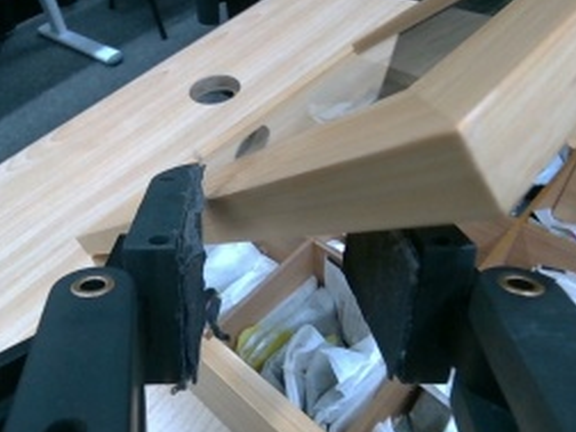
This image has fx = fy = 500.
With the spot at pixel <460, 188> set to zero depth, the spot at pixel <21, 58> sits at 71.9 inches.
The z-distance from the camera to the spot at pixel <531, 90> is 2.6 inches.
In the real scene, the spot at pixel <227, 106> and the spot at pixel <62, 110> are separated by 54.8 inches, point to point.
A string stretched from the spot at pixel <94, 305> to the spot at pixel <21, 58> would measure 86.5 inches.
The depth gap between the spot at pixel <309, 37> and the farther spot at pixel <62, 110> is 43.2 inches.
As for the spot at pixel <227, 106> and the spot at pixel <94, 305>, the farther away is the spot at pixel <227, 106>.
